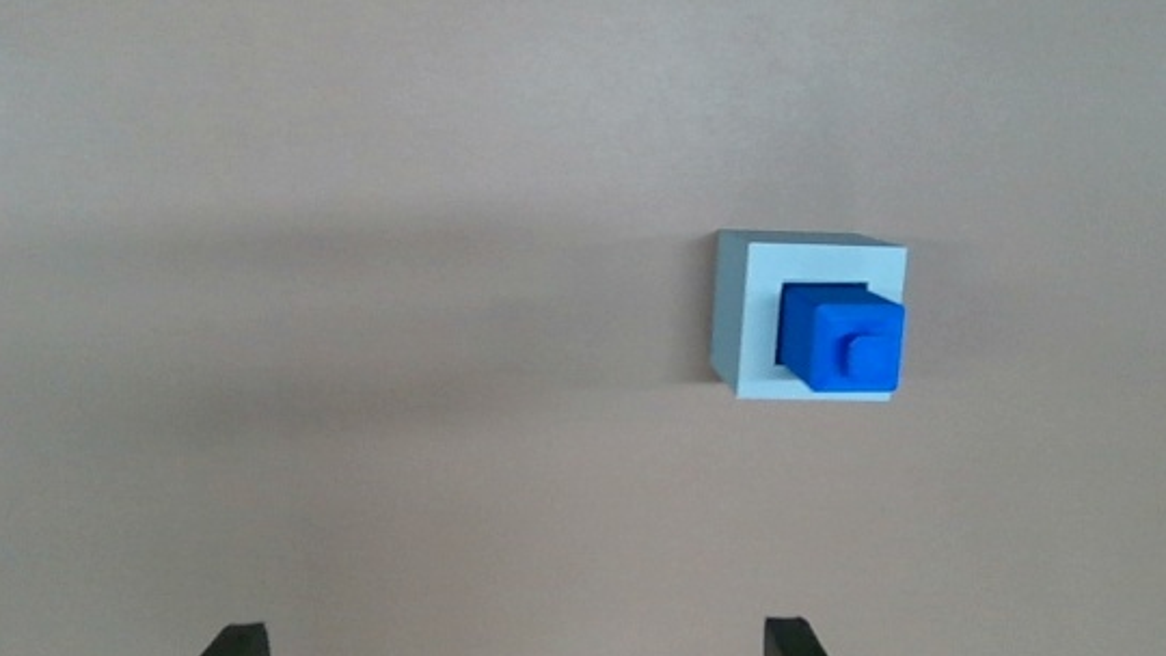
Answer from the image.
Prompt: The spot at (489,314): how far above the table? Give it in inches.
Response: Approximately 0.0 inches.

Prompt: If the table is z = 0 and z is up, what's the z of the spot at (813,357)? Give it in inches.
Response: Approximately 5.0 inches.

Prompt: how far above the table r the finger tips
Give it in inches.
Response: Approximately 15.6 inches.

